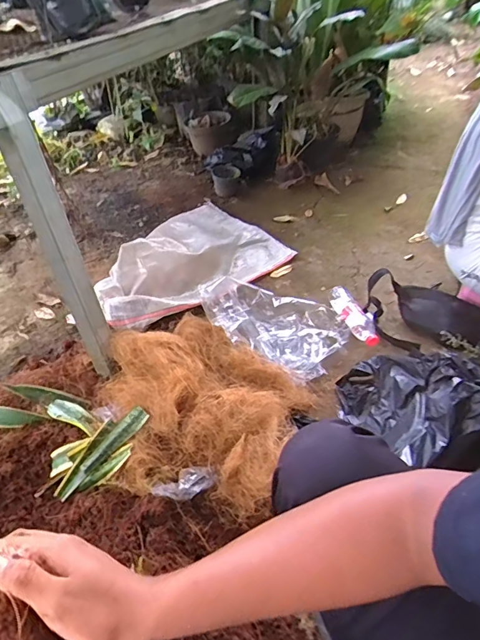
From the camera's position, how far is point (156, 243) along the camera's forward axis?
136.8 centimetres

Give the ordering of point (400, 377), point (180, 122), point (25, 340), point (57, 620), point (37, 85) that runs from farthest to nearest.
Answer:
1. point (180, 122)
2. point (25, 340)
3. point (400, 377)
4. point (37, 85)
5. point (57, 620)

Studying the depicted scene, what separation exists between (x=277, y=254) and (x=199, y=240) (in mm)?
272

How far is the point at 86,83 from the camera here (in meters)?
0.970

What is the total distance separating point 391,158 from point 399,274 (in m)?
0.971

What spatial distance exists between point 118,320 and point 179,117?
145.4 centimetres

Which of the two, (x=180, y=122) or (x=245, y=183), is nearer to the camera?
(x=245, y=183)

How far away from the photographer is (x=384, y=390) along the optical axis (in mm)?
1036

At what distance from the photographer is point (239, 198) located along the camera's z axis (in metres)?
1.871

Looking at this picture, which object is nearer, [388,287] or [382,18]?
[388,287]

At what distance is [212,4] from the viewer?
4.410 feet

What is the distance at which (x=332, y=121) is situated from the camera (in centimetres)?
205.2

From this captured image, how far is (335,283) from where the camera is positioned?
1.452 meters

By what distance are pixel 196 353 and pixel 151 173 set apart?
1.351 m

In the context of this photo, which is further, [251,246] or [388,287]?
[251,246]

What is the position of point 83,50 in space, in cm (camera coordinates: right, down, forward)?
(-32.8, -56.4, 92.9)

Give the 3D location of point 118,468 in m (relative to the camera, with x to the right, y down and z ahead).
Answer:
(-0.244, 0.298, 0.890)

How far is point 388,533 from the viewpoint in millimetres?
340

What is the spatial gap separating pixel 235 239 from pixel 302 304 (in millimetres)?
469

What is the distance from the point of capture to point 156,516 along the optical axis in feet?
2.701

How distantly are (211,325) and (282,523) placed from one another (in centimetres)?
83.8

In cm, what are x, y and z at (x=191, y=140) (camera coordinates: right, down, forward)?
(-25.1, -92.0, 228.1)

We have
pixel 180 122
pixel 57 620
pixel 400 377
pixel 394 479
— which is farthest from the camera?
pixel 180 122
